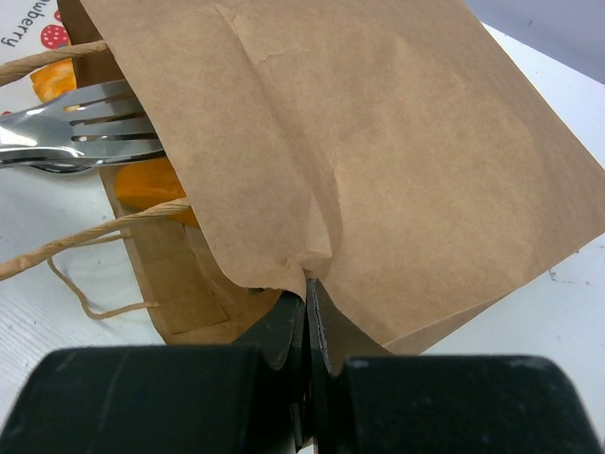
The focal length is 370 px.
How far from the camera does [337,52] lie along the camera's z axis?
0.636 feet

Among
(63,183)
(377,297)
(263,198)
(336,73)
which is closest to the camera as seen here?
(263,198)

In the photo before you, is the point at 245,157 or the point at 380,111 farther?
the point at 380,111

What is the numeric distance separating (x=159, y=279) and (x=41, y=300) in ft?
0.33

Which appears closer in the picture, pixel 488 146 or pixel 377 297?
pixel 377 297

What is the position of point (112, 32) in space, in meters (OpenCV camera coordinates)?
(-0.085, -0.086, 0.157)

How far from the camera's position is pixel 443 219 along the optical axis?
184 millimetres

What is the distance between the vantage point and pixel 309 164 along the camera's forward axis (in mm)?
167

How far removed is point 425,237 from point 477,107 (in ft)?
0.30

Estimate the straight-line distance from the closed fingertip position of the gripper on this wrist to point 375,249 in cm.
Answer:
3.8

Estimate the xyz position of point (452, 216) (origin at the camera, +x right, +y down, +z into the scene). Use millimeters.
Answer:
(71, -8, 187)

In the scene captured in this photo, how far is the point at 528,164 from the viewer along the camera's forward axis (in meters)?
0.21

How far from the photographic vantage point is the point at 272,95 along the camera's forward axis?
0.17 meters

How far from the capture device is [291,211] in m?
0.14

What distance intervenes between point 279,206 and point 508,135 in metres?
0.15

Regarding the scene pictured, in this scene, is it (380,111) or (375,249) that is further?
(380,111)

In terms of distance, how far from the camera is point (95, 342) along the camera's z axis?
0.30 m

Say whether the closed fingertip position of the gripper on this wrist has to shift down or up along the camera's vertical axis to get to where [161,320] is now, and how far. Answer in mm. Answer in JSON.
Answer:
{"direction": "down", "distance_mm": 53}

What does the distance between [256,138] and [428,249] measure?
9.4cm

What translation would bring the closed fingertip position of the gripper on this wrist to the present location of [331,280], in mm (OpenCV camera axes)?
(10, 2, 6)

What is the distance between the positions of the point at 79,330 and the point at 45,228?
0.326ft

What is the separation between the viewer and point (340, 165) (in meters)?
0.18

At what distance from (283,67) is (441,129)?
0.09m

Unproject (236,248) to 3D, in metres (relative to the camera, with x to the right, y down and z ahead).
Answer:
(-0.026, 0.005, 0.131)

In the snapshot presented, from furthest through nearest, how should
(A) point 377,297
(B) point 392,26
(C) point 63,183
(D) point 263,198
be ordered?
(C) point 63,183
(B) point 392,26
(A) point 377,297
(D) point 263,198

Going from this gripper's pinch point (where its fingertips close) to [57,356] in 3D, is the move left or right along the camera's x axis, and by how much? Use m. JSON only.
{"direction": "left", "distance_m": 0.022}

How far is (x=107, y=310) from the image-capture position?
30.9 cm
